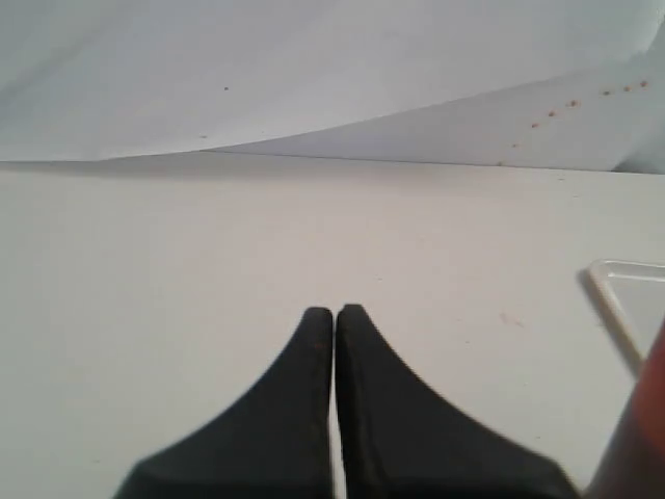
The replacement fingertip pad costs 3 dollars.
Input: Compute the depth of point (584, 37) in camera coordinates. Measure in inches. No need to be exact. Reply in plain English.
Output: 21 inches.
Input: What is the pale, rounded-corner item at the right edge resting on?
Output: The white tabletop
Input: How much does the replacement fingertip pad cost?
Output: 3 dollars
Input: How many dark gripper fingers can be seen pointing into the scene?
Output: Two
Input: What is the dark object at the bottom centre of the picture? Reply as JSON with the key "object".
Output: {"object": "gripper fingers"}
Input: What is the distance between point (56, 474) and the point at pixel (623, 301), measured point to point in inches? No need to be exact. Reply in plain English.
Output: About 17 inches.
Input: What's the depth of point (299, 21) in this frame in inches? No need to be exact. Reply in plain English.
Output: I'd estimate 21 inches.
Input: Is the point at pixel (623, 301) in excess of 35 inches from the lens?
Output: no
